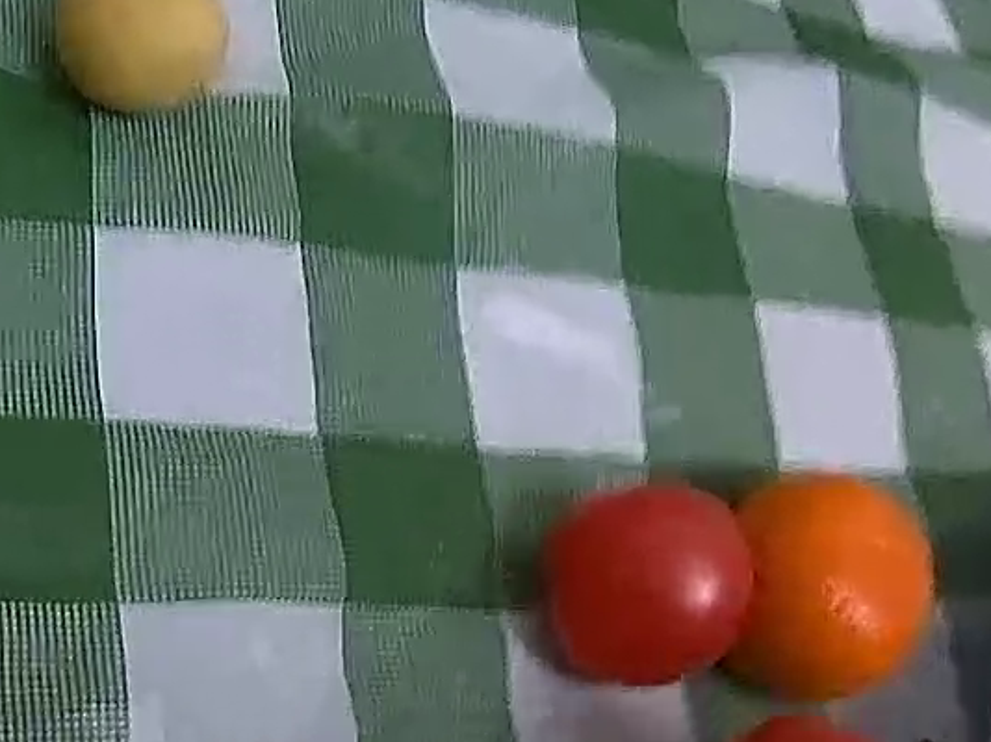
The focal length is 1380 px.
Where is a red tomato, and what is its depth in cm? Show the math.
Position in the image: (646, 572)
Endpoints: (544, 583), (752, 583)
Size in the image = 752 - 544 = 208 px
Physical size ≈ 3.1 cm
Depth = focal length * physical size / size in the image = 1380 * 3.1 / 208 = 20.6 cm
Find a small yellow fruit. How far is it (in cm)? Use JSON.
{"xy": [141, 28], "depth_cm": 19.4}
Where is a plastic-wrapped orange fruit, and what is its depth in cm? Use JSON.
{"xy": [843, 555], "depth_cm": 20.7}
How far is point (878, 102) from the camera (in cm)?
27.8
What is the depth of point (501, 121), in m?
0.235
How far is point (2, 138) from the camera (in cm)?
19.7
